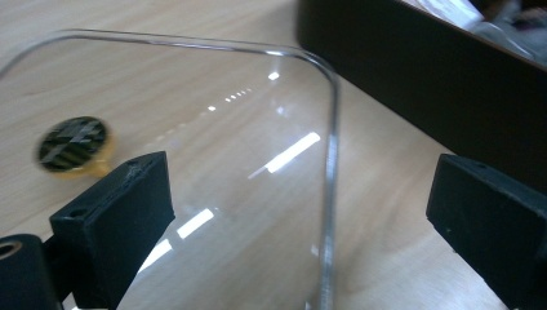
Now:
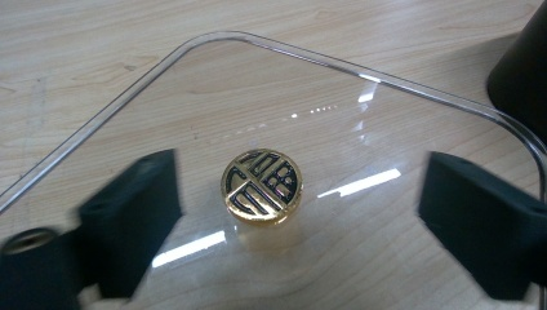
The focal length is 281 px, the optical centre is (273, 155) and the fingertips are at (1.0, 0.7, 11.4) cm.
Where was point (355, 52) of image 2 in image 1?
[186, 27]
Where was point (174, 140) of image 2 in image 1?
[14, 140]
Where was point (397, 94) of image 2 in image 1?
[220, 54]
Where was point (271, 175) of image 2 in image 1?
[82, 136]
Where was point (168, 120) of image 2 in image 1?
[6, 124]
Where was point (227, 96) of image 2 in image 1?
[67, 89]
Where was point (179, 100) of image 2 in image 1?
[17, 103]
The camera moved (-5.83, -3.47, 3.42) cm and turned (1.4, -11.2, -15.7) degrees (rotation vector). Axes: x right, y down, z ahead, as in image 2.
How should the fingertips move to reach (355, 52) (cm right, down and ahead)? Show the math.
Same point in image 1: (186, 27)
Lens distortion: small
Corrected for the turn = (186, 27) rotated by (-1.4, 11.2, 15.7) degrees = (278, 28)
Parallax in x = 278 - 355 = -77 px
Pixels from centre = 278 - 273 = 5 px
Depth = (focal length · move right - pixels from centre · move ahead) / parallax = (281 · (-5.83) - 5 · 3.42) / (-77) = (-1638.23 - 17.1) / (-77) = -1655.33 / (-77) = 21.5 cm
Right of the camera = (x - centre x) · depth / focal length = (355 - 273) · 21.5 / 281 = 6.3 cm
Down from the camera = (y - centre y) · depth / focal length = (52 - 155) · 21.5 / 281 = -7.9 cm
From the fingertips = (right, down, depth) - fingertips = (6.3, -7.9, 21.5) - (1.0, 0.7, 11.4) = (5.3, -8.6, 10.1) cm
Between the fingers? no
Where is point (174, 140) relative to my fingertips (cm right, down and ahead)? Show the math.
Same point in image 1: (14, 140)
Lens distortion: small
Corrected for the turn = (14, 140) rotated by (-1.4, 11.2, 15.7) degrees = (111, 95)
Parallax in x = 111 - 174 = -63 px
Pixels from centre = 111 - 273 = -162 px
Depth = (focal length · move right - pixels from centre · move ahead) / parallax = (281 · (-5.83) - (-162) · 3.42) / (-63) = (-1638.23 - (-554.04)) / (-63) = -1084.19 / (-63) = 17.2 cm
Right of the camera = (x - centre x) · depth / focal length = (174 - 273) · 17.2 / 281 = -6.1 cm
Down from the camera = (y - centre y) · depth / focal length = (140 - 155) · 17.2 / 281 = -0.9 cm
From the fingertips = (right, down, depth) - fingertips = (-6.1, -0.9, 17.2) - (1.0, 0.7, 11.4) = (-7.1, -1.6, 5.8) cm
Between the fingers? no
